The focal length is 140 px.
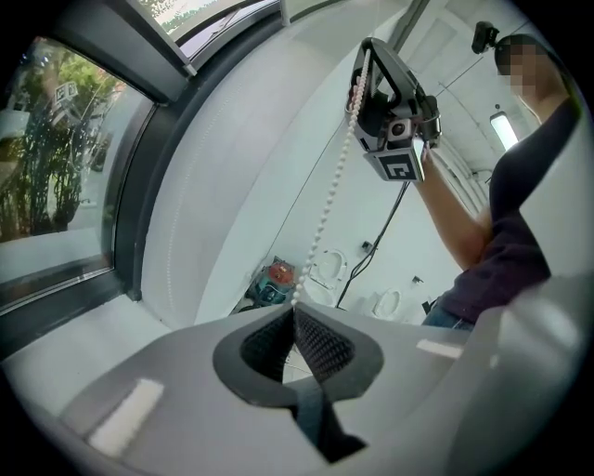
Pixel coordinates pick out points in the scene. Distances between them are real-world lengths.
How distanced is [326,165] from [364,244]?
1.198 m

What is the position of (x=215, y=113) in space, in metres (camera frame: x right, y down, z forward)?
(-0.168, -0.264, 0.224)

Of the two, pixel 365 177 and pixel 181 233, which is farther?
pixel 365 177

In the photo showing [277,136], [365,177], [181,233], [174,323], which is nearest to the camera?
[277,136]

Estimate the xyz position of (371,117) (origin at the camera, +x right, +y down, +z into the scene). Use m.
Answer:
(0.099, -0.149, 0.132)

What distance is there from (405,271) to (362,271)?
0.805 m

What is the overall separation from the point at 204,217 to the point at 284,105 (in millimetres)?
274

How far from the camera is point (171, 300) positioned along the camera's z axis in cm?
31.1

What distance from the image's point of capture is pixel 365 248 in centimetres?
184.9

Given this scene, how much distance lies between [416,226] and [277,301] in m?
2.238

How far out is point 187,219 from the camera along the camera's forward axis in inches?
10.41

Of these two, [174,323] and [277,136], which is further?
[174,323]

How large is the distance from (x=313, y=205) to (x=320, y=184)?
29.1 cm

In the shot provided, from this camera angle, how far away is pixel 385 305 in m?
1.752

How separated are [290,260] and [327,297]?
648 millimetres

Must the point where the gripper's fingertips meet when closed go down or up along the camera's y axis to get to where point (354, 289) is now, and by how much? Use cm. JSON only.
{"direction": "down", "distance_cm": 76.5}

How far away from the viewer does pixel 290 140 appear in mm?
271

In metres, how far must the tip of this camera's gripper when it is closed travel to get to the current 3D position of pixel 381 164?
0.197

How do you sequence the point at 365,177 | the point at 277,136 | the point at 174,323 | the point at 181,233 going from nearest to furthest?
the point at 277,136
the point at 181,233
the point at 174,323
the point at 365,177

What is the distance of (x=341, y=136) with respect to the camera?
5.183 ft

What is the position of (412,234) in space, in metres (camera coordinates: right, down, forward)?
(1.836, -0.012, 1.781)

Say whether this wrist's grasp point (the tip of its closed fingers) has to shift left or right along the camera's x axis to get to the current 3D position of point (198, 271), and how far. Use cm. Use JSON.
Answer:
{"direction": "left", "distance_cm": 22.9}

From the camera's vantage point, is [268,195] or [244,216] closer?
[244,216]

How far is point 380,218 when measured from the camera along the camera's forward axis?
1.772 meters

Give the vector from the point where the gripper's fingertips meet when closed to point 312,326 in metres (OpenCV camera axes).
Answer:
(0.004, 0.005, -0.030)

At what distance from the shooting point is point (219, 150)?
0.773 ft

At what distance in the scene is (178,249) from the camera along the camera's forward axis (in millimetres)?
279
